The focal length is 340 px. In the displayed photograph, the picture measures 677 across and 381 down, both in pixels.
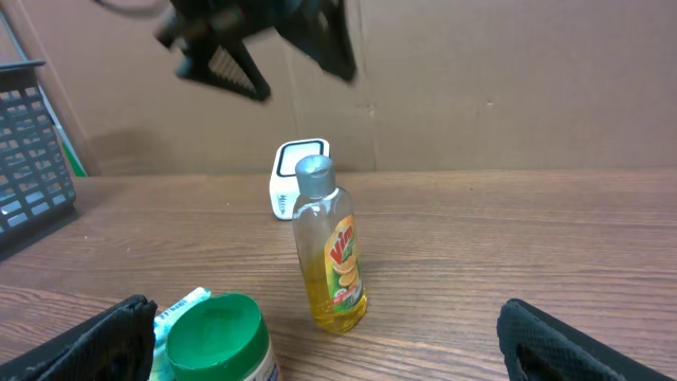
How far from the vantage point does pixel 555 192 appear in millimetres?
490

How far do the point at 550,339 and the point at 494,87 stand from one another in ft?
1.74

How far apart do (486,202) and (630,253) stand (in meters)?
0.17

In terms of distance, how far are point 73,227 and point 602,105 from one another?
899mm

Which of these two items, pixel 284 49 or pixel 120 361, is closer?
pixel 120 361

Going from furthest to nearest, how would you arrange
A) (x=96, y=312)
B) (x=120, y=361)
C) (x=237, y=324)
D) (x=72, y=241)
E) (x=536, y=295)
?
(x=72, y=241), (x=96, y=312), (x=536, y=295), (x=237, y=324), (x=120, y=361)

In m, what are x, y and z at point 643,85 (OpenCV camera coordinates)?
(0.425, -0.143, 0.469)

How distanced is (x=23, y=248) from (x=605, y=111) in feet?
3.08

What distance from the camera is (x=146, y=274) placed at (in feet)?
1.48

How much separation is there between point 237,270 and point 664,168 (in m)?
0.63

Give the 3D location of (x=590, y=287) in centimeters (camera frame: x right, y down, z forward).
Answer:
(24.3, 9.4, 32.4)

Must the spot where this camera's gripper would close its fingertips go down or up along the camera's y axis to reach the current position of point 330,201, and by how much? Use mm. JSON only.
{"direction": "up", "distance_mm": 25}

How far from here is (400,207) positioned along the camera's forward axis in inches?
20.24

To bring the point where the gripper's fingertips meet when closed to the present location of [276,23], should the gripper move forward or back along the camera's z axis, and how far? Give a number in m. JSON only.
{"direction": "forward", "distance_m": 0.098}

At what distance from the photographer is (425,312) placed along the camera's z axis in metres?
0.33

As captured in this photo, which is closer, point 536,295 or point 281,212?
point 536,295

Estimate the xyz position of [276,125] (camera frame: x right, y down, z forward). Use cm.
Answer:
(-11.7, -12.6, 68.2)

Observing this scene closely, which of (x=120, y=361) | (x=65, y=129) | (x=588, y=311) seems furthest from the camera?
(x=65, y=129)

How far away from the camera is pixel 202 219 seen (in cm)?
57.3

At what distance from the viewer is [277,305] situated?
1.198 feet

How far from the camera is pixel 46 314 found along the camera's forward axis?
40.7 cm

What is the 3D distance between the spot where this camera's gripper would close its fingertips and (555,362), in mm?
52

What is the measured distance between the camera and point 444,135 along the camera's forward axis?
0.58 m

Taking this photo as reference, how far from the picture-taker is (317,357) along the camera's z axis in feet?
0.99

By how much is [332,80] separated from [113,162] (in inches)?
26.56

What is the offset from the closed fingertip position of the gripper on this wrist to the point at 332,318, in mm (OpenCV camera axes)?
(-2, 82, 216)
